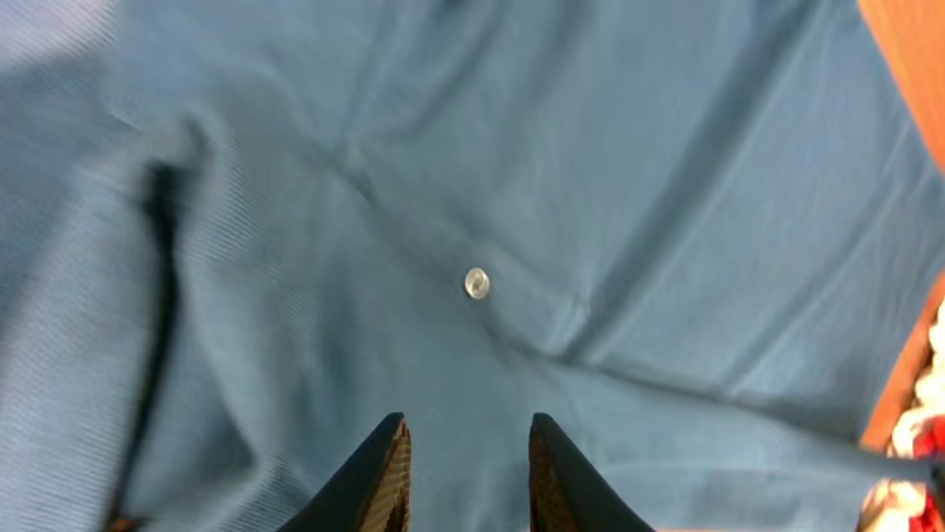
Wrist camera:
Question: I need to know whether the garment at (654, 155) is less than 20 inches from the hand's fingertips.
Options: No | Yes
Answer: Yes

